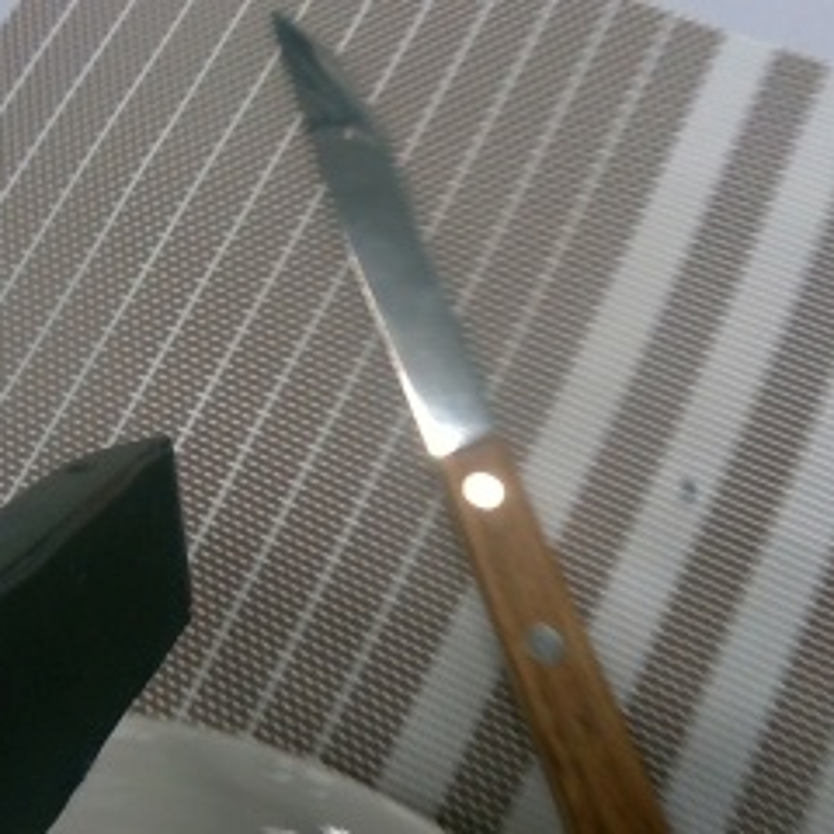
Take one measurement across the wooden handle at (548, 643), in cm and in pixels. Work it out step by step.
Actual size ≈ 1.3 cm
Opposite edges: (509, 659), (580, 632)
Apparent size = √((580 - 509)² + (659 - 632)²) = 76 px
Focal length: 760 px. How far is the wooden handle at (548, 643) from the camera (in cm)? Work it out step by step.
Distance from the camera = focal length × actual size / apparent size = 760 × 1.3 / 76 = 13.0 cm
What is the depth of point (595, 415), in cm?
14.4
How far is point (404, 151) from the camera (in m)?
0.16
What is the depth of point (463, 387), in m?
0.15
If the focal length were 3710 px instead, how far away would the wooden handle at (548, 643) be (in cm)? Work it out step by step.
Distance from the camera = focal length × actual size / apparent size = 3710 × 1.3 / 76 = 63.5 cm
